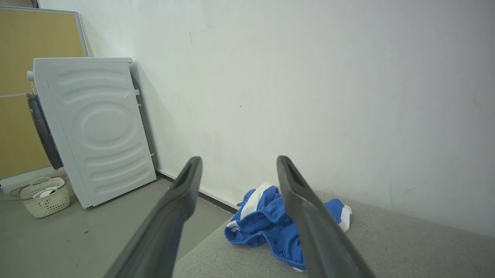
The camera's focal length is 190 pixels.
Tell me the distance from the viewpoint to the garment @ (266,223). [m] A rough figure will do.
0.34 metres
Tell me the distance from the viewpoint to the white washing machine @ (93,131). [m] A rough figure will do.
0.97 metres
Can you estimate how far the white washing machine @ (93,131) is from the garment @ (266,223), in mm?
1068 millimetres
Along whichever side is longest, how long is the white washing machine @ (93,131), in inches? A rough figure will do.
31 inches
